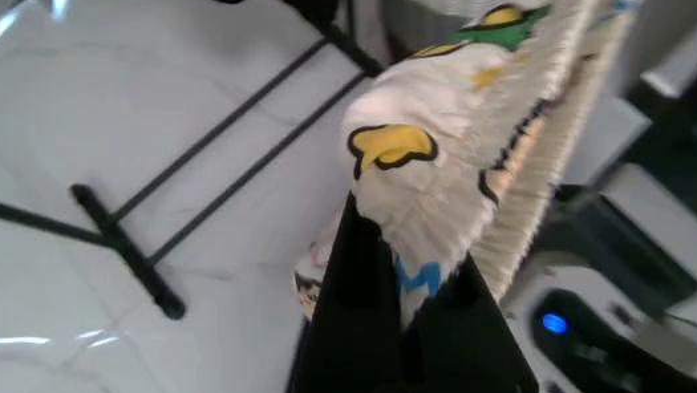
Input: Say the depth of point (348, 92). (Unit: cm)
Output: 106.7 centimetres, roughly.
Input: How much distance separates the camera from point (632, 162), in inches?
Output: The depth is 18.2 inches.
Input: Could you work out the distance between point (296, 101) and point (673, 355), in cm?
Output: Around 88.1 centimetres.
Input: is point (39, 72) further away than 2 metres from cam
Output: Nope.
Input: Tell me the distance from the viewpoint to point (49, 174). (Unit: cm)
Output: Around 102.9 centimetres.
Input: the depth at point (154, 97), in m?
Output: 1.083 metres, roughly.
